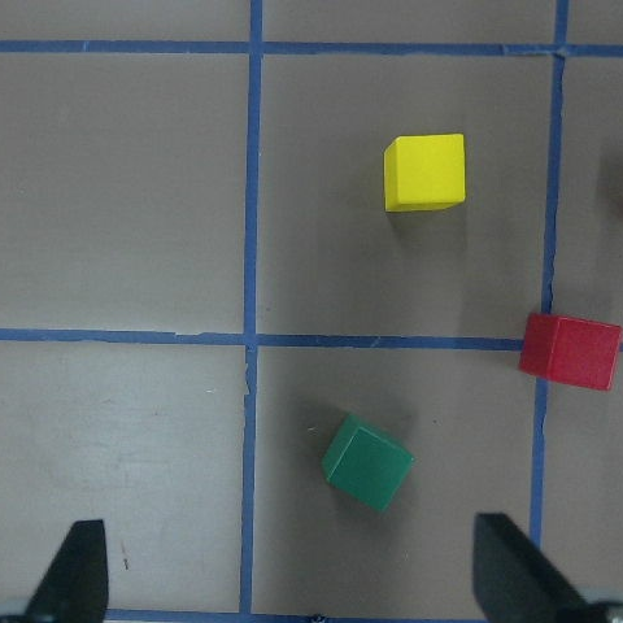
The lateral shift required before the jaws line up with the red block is 235 mm to the right.
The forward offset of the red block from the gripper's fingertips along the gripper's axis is 282 mm.
